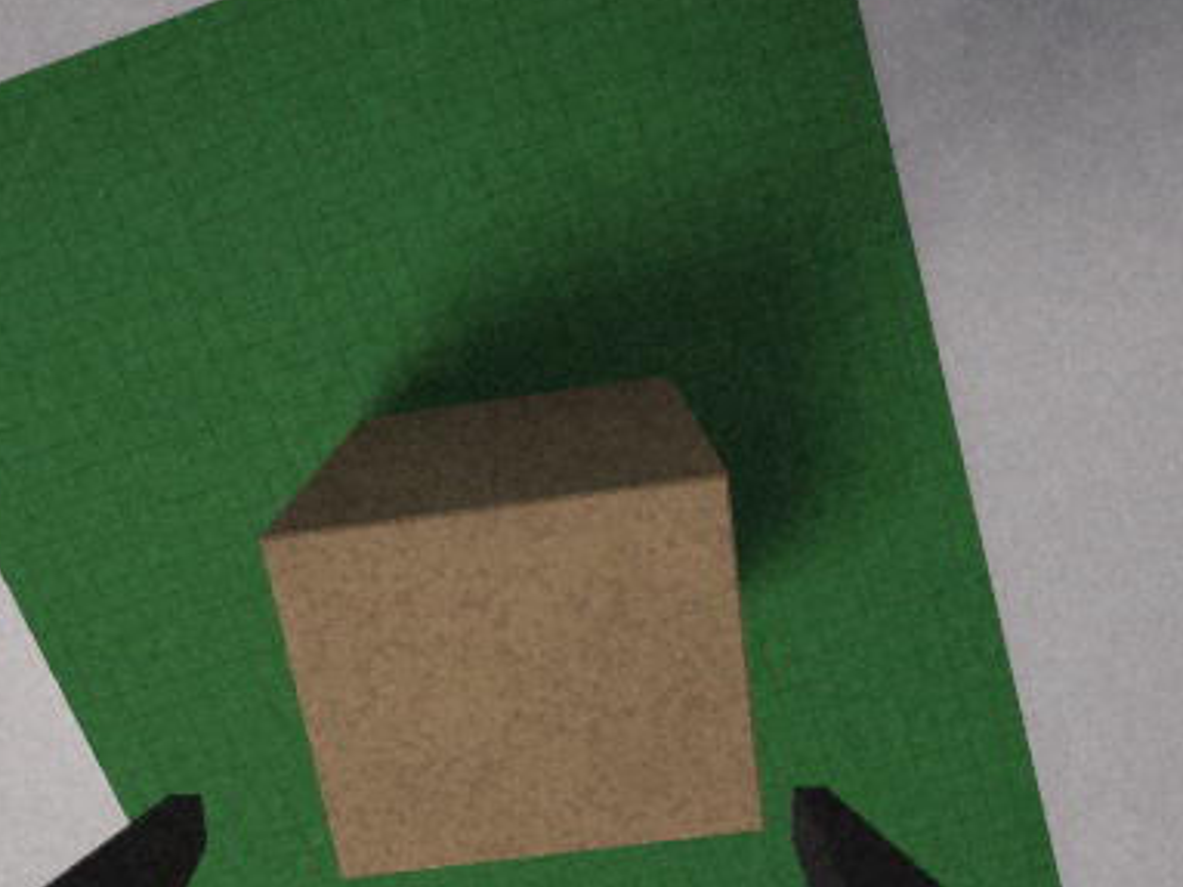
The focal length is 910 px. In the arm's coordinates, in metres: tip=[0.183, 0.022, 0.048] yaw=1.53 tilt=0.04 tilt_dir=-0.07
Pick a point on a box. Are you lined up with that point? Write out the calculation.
Box: at (520, 632)
Where the gripper would land: (515, 621)
Offset right in the picture ≈ 0.001 m
Offset up in the picture ≈ -0.002 m
Picture right, in the arm's axes = (cos(yaw), sin(yaw)) = (cos(1.53), sin(1.53)) = (0.041, 0.999)
Picture up, in the arm's axes = (-sin(yaw), cos(yaw)) = (-0.999, 0.041)
Move = offset right × picture right + offset up × picture up = 0.001 × (0.041, 0.999) + (-0.002) × (-0.999, 0.041) = (0.002, 0.001) m
New position = tip + move = (0.183, 0.022) + (0.002, 0.001) = (0.185, 0.023) m
Distance to move = √(0.002² + 0.001²) = 0.002 m
Lined up (within 0.02 m)? 0.002 < 0.02, so yes
